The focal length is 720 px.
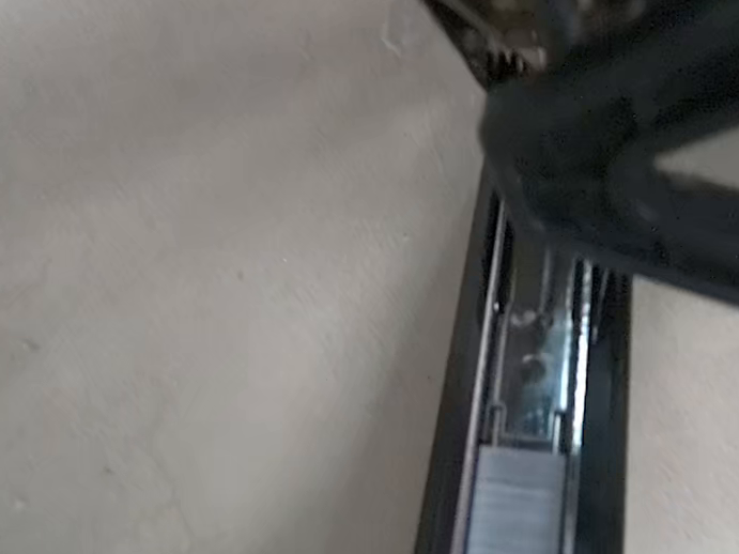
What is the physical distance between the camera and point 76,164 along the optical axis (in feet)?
0.563

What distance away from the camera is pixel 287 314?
154 mm

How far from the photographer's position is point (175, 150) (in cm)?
17.0

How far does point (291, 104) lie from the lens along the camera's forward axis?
0.171 metres

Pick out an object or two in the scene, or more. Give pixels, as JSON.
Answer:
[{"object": "black stapler", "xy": [604, 450]}]

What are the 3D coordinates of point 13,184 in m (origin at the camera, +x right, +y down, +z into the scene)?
(-0.074, -0.017, 0.171)

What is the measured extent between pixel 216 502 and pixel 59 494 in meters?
0.030

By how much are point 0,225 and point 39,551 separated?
0.065 metres

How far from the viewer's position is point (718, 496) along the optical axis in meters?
0.132

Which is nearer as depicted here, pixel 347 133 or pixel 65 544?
pixel 65 544

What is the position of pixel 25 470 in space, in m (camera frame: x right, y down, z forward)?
(-0.066, 0.036, 0.150)

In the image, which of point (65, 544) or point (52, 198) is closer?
point (65, 544)

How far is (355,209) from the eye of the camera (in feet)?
0.528

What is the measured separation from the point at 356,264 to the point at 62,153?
0.225 ft

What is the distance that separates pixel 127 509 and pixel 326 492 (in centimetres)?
3.8

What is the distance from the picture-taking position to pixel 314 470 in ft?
0.469

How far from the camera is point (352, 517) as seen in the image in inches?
5.48
